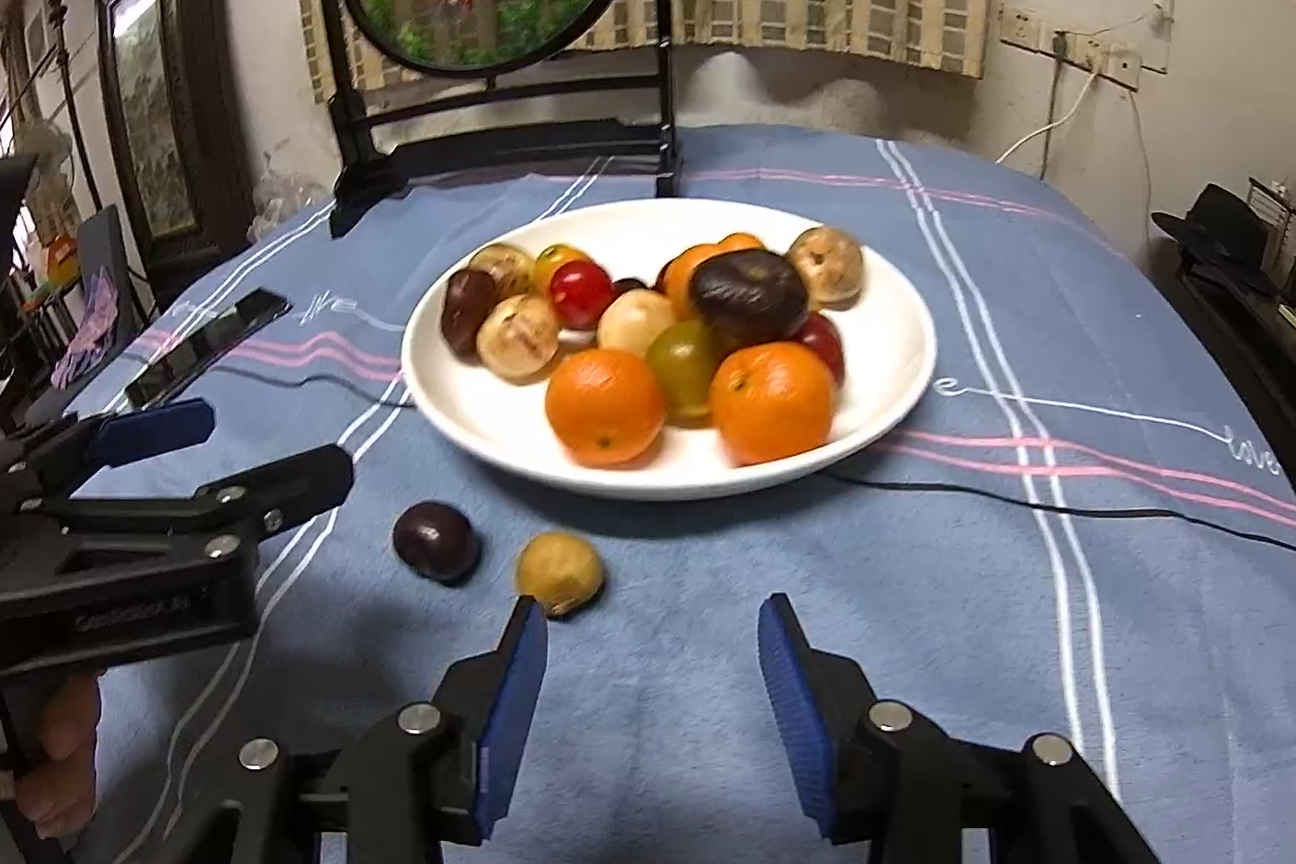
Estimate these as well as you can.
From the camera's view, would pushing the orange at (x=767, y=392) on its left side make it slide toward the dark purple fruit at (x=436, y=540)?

No.

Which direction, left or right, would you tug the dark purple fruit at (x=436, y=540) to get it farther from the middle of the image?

Left.

